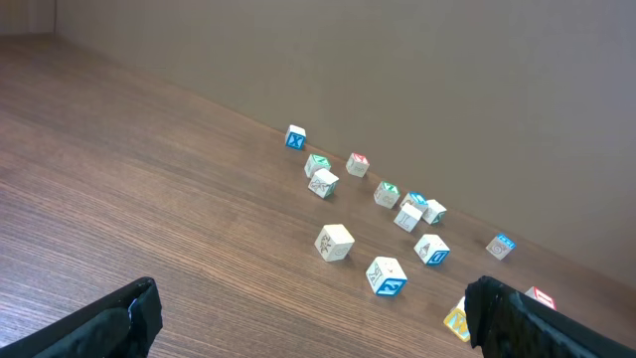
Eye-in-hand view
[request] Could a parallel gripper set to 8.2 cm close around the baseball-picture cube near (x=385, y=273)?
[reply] Yes.
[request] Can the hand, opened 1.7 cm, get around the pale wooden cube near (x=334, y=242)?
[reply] No.
